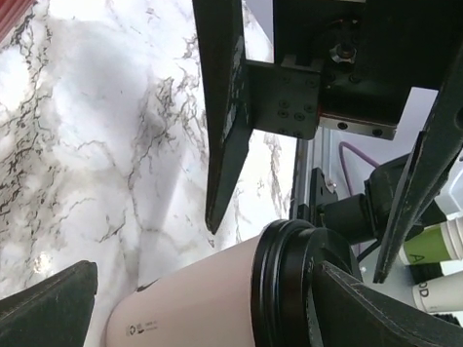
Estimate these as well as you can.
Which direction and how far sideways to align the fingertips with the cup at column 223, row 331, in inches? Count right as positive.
0.3
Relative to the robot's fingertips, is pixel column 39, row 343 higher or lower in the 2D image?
lower
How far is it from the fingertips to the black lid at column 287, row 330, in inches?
1.5
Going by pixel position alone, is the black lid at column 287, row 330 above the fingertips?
no
